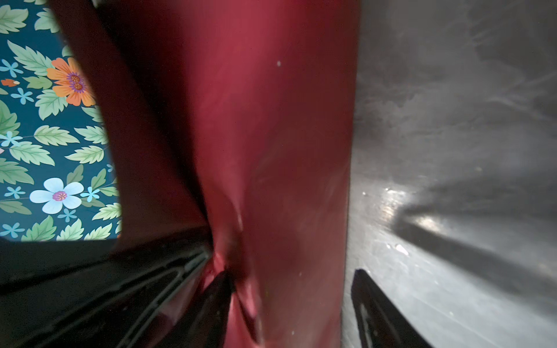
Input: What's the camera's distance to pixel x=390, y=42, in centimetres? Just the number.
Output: 8.4
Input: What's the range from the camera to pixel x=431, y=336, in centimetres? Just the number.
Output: 10.9
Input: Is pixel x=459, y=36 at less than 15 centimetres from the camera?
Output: Yep
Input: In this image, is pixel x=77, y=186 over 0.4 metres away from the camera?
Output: Yep
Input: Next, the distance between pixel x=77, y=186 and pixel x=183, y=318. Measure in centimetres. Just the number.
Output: 71.1
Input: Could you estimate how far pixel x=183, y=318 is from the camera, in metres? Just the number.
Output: 0.065
